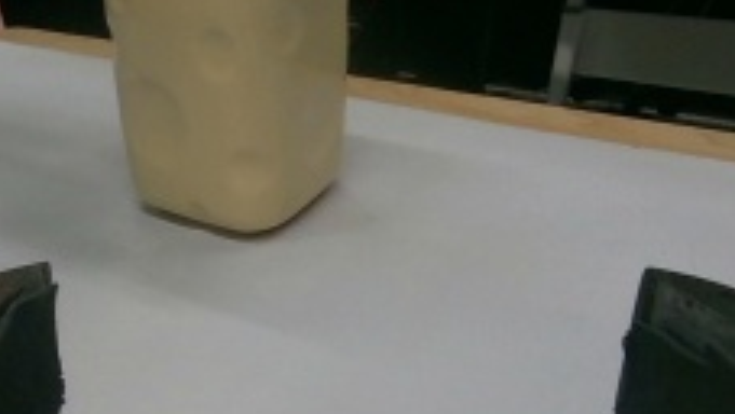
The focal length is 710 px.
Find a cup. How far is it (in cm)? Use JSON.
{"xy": [225, 1], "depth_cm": 25.0}
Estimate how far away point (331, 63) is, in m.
0.302
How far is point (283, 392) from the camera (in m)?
0.229
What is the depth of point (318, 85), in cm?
29.6
